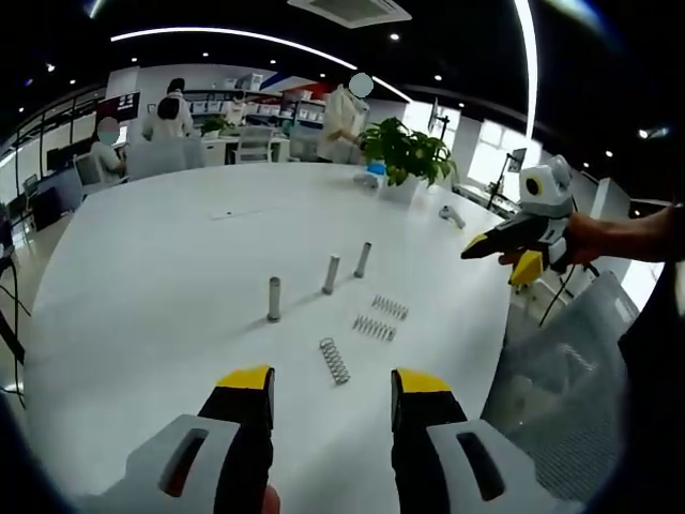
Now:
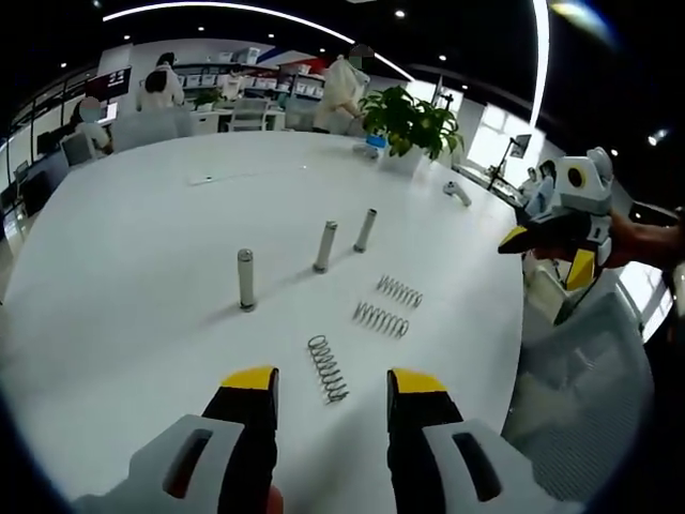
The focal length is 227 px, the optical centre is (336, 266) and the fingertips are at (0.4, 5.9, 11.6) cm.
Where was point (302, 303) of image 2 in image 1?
[314, 317]
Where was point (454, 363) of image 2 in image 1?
[439, 364]
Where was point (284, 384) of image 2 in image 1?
[290, 386]
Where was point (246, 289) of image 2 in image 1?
[274, 305]
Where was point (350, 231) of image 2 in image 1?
[350, 260]
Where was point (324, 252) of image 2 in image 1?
[331, 278]
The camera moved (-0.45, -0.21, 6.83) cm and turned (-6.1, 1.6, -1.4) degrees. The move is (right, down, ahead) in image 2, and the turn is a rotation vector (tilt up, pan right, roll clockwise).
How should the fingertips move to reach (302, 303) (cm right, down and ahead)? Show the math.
Match in image 1: (314, 317)
Lens distortion: small
Corrected for the turn = (314, 317) rotated by (6.1, -1.6, 1.4) degrees = (307, 292)
Parallax in y = 292 - 303 = -11 px
Pixels from centre = 292 - 266 = 26 px
Depth = (focal length * move down - pixels from centre * move ahead) / parallax = (227 * (-0.21) - 26 * 6.83) / (-11) = (-47.67 - 177.58) / (-11) = -225.25 / (-11) = 20.5 cm
Right of the camera = (x - centre x) * depth / focal length = (302 - 336) * 20.5 / 227 = -3.1 cm
Down from the camera = (y - centre y) * depth / focal length = (303 - 266) * 20.5 / 227 = 3.3 cm
From the fingertips = (right, down, depth) - fingertips = (-3.1, 3.3, 20.5) - (0.4, 5.9, 11.6) = (-3.5, -2.6, 8.9) cm
Between the fingers? no
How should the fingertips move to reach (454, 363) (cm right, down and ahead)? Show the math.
Match in image 1: (439, 364)
Lens distortion: too large to triangulate
Estimated depth: about 18.9 cm
Right of the camera: about 11.7 cm
Down from the camera: about 9.7 cm
From the fingertips = (right, down, depth) - fingertips = (11.7, 9.7, 18.9) - (0.4, 5.9, 11.6) = (11.3, 3.8, 7.3) cm
Between the fingers? no
